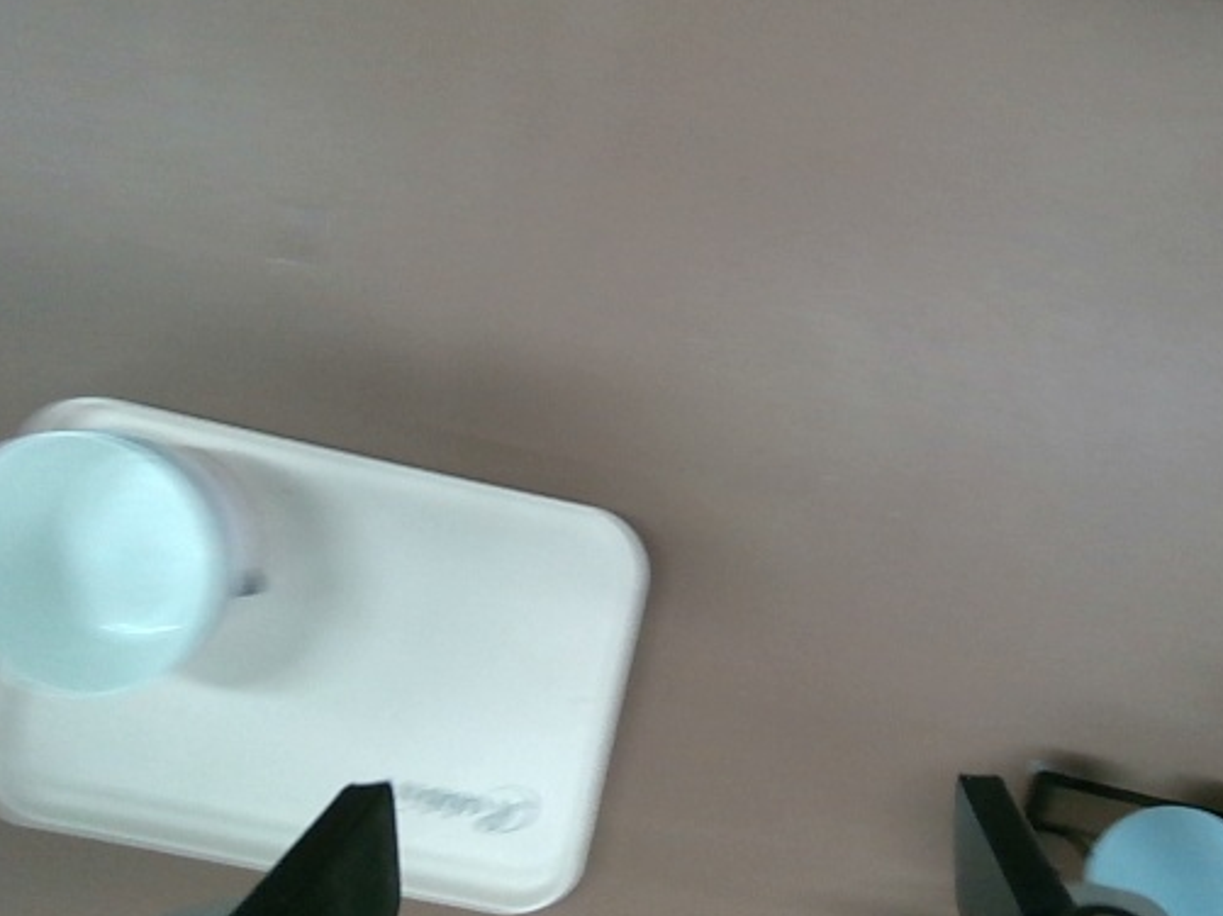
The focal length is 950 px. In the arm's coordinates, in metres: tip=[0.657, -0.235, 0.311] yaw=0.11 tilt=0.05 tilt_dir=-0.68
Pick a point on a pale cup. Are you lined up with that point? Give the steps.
Pale cup: at (86, 556)
Going straight down, the gripper lands at: (699, 485)
Offset right in the picture ~ -0.298 m
Offset up in the picture ~ -0.023 m
Picture right, in the arm's axes = (cos(yaw), sin(yaw)) = (cos(0.11), sin(0.11)) = (0.994, 0.110)
Picture up, in the arm's axes = (-sin(yaw), cos(yaw)) = (-0.110, 0.994)
Move = offset right * picture right + offset up * picture up = -0.298 * (0.994, 0.110) + (-0.023) * (-0.110, 0.994) = (-0.294, -0.056) m
New position = tip + move = (0.657, -0.235) + (-0.294, -0.056) = (0.363, -0.291) m
Length of the move = sqrt((-0.294)**2 + (-0.056)**2) = 0.299 m
Lined up (within 0.02 m)? 0.299 >= 0.02, so no
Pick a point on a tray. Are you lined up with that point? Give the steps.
Tray: at (439, 697)
Going straight down, the gripper lands at: (699, 485)
Offset right in the picture ~ -0.138 m
Offset up in the picture ~ -0.107 m
Picture right, in the arm's axes = (cos(yaw), sin(yaw)) = (cos(0.11), sin(0.11)) = (0.994, 0.110)
Picture up, in the arm's axes = (-sin(yaw), cos(yaw)) = (-0.110, 0.994)
Move = offset right * picture right + offset up * picture up = -0.138 * (0.994, 0.110) + (-0.107) * (-0.110, 0.994) = (-0.125, -0.122) m
New position = tip + move = (0.657, -0.235) + (-0.125, -0.122) = (0.532, -0.357) m
Length of the move = sqrt((-0.125)**2 + (-0.122)**2) = 0.175 m
Lined up (within 0.02 m)? 0.175 >= 0.02, so no
